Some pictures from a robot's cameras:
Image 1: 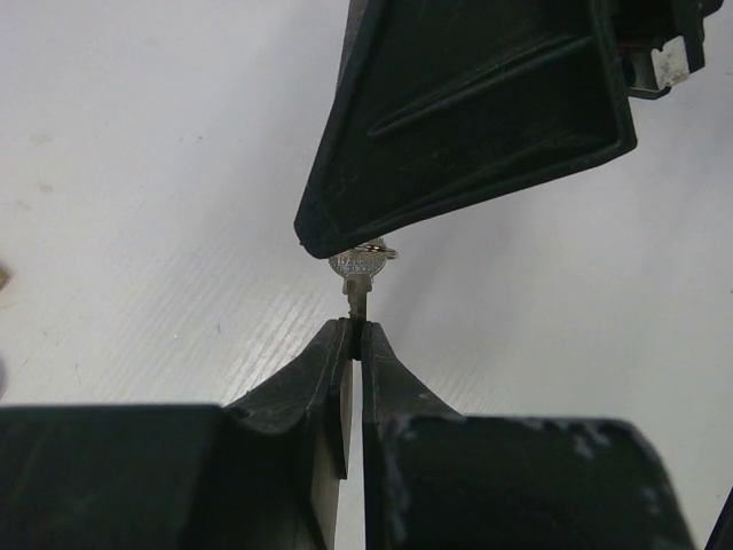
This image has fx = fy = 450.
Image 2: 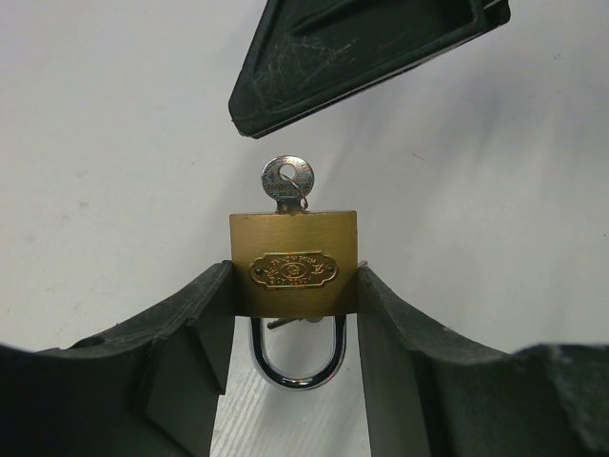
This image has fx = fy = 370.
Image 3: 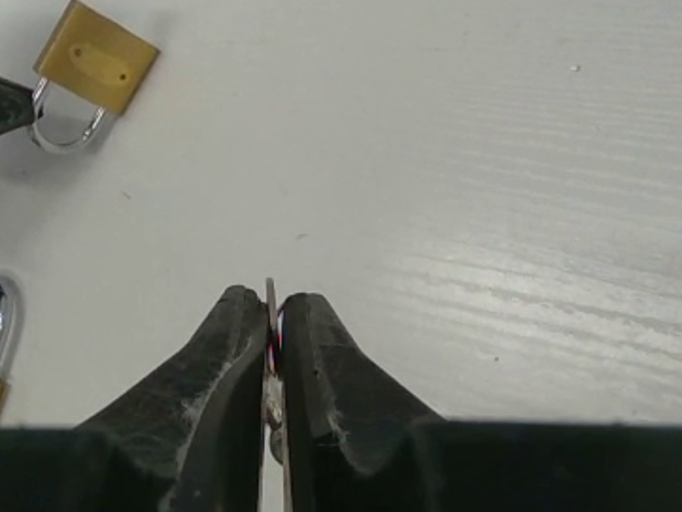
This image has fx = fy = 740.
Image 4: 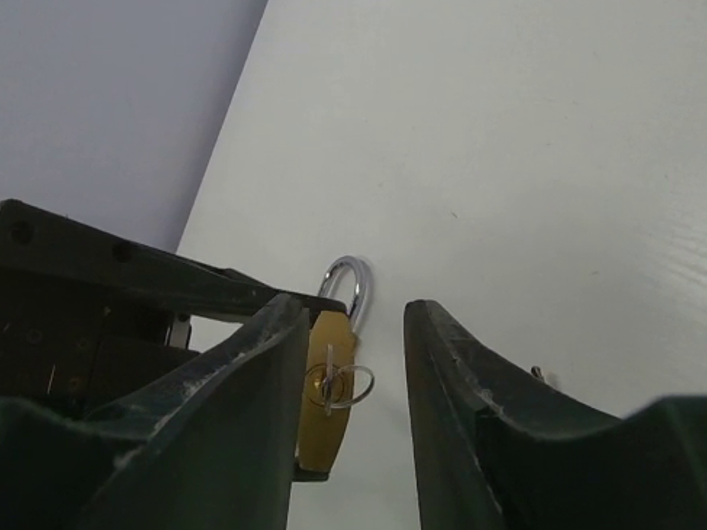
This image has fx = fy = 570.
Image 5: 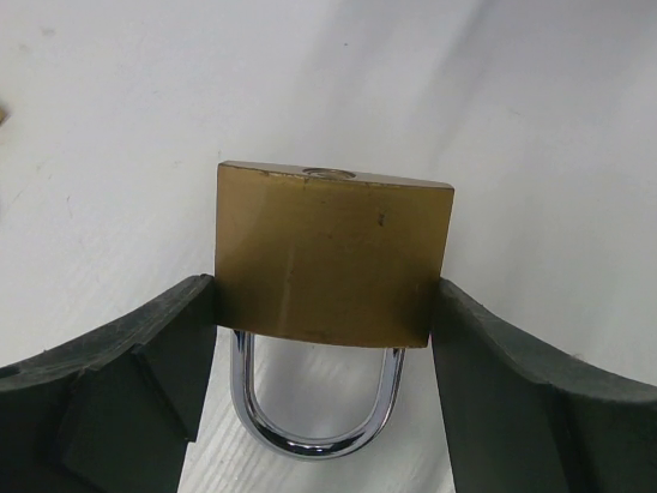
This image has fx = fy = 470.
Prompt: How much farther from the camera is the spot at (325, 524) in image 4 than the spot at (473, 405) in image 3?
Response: 0.150 m

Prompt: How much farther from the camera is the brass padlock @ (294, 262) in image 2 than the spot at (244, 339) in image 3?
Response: 0.025 m

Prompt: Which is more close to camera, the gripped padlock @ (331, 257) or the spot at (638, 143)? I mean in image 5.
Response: the gripped padlock @ (331, 257)

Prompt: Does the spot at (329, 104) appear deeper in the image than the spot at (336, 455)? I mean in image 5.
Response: yes

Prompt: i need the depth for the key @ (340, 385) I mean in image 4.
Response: 0.176 m

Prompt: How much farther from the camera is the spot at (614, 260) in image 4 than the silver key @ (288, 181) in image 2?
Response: 0.126 m

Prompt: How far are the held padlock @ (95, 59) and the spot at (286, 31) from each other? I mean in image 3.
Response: 0.097 m

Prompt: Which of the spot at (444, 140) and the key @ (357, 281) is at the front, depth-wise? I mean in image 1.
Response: the spot at (444, 140)

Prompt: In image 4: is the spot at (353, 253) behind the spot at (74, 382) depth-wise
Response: yes

